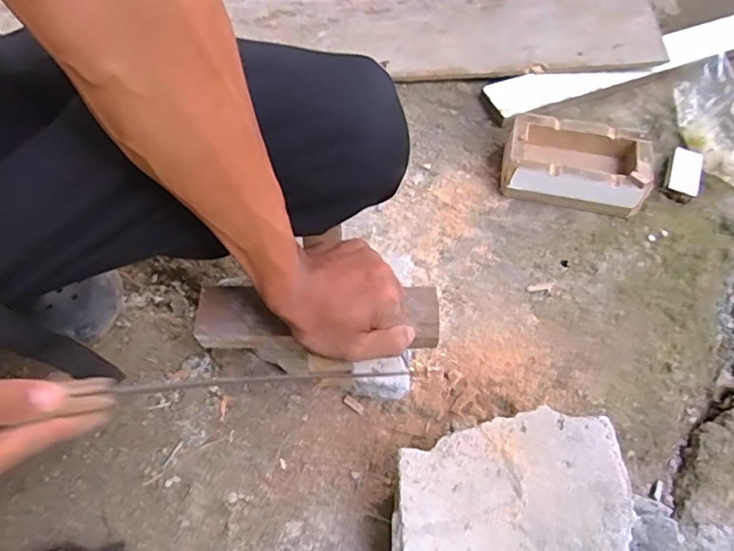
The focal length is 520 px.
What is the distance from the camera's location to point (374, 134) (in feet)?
1.15

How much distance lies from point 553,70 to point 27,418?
0.76 metres

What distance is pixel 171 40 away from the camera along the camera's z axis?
22.4 centimetres

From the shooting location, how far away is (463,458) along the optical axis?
44.1 centimetres

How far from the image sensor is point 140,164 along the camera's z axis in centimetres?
27.6

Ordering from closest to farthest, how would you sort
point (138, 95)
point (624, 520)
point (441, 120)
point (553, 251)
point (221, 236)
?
point (138, 95) < point (221, 236) < point (624, 520) < point (553, 251) < point (441, 120)

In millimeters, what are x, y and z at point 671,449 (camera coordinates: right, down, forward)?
(318, 182, 542)

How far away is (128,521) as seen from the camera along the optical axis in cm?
48.3

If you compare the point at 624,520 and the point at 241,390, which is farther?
the point at 241,390

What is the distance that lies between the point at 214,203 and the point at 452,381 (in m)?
0.35

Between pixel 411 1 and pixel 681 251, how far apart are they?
54.9 cm

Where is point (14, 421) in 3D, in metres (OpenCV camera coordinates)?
(-0.186, 0.077, 0.273)

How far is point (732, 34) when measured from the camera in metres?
0.83

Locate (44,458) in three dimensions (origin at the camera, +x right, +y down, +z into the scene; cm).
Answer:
(-31.6, 17.9, 50.9)

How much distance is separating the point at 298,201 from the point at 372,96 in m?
0.09

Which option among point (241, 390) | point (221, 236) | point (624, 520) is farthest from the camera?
point (241, 390)

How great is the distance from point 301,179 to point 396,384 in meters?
0.23

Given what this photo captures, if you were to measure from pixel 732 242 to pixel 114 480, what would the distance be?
2.456ft

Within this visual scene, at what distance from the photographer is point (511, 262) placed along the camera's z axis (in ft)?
2.03

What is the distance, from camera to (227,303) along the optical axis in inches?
18.76

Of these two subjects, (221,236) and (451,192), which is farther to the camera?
(451,192)

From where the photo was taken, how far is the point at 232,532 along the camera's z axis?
0.48 metres

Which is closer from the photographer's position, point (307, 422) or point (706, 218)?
point (307, 422)
